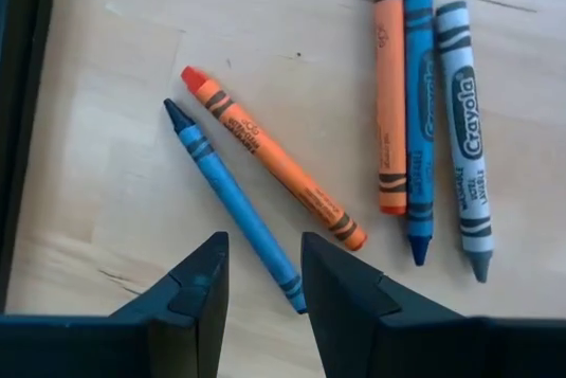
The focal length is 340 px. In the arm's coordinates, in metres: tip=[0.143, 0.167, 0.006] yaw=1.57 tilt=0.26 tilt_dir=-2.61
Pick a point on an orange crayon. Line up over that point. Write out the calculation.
Orange crayon: pixel (273, 159)
Going straight down, the gripper lands at: (270, 239)
Offset right in the picture ≈ 0.001 m
Offset up in the picture ≈ 0.028 m
Picture right, in the arm's axes = (cos(yaw), sin(yaw)) = (cos(1.57), sin(1.57)) = (0.001, 1.000)
Picture up, in the arm's axes = (-sin(yaw), cos(yaw)) = (-1.000, 0.001)
Move = offset right · picture right + offset up · picture up = 0.001 · (0.001, 1.000) + 0.028 · (-1.000, 0.001) = (-0.028, 0.001) m
New position = tip + move = (0.143, 0.167) + (-0.028, 0.001) = (0.115, 0.168) m
Distance to move = √((-0.028)² + 0.001²) = 0.028 m
Lined up before the move (within 0.02 m)? 0.028 ≥ 0.02, so no
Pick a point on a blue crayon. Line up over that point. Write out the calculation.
Blue crayon: pixel (235, 204)
Going straight down, the gripper lands at: (270, 239)
Offset right in the picture ≈ -0.012 m
Offset up in the picture ≈ 0.012 m
Picture right, in the arm's axes = (cos(yaw), sin(yaw)) = (cos(1.57), sin(1.57)) = (0.001, 1.000)
Picture up, in the arm's axes = (-sin(yaw), cos(yaw)) = (-1.000, 0.001)
Move = offset right · picture right + offset up · picture up = -0.012 · (0.001, 1.000) + 0.012 · (-1.000, 0.001) = (-0.012, -0.012) m
New position = tip + move = (0.143, 0.167) + (-0.012, -0.012) = (0.131, 0.155) m
Distance to move = √((-0.012)² + (-0.012)²) = 0.017 m
Lined up before the move (within 0.02 m)? 0.017 < 0.02, so yes
